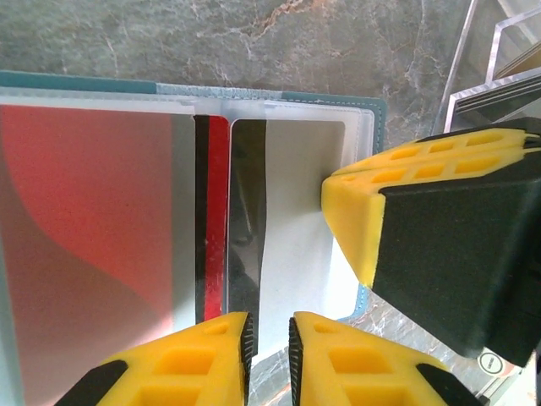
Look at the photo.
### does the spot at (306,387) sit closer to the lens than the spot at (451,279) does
yes

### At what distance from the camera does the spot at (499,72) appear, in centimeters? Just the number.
16.2

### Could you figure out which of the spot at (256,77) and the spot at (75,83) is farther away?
spot at (256,77)

